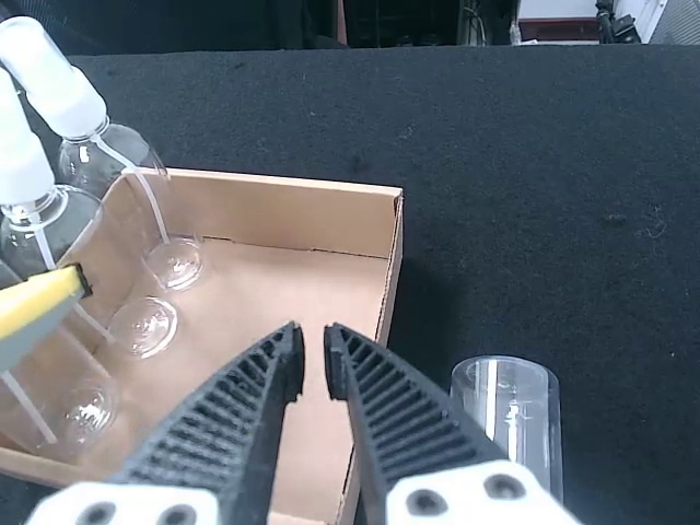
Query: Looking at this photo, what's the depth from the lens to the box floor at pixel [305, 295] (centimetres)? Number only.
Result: 26.8
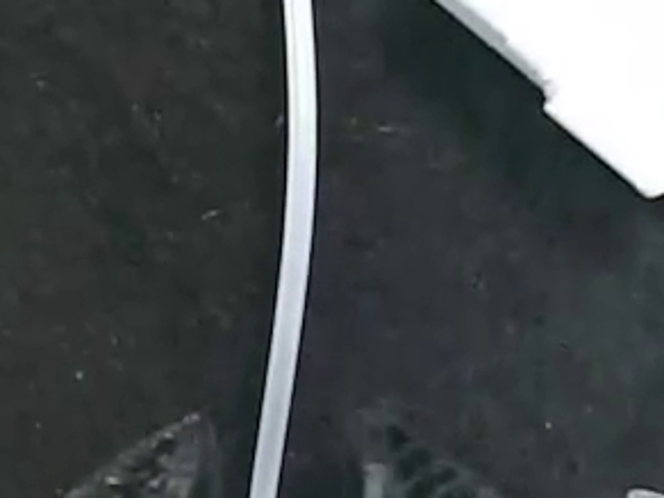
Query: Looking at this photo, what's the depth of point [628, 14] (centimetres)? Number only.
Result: 11.7
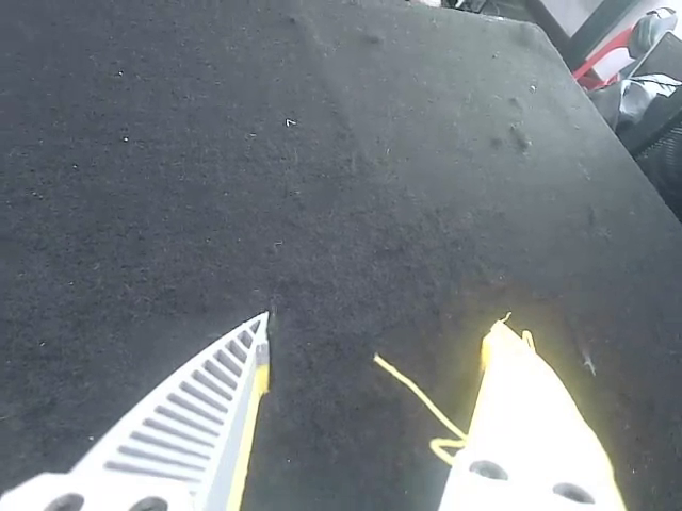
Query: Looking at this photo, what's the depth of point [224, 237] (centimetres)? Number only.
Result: 24.7
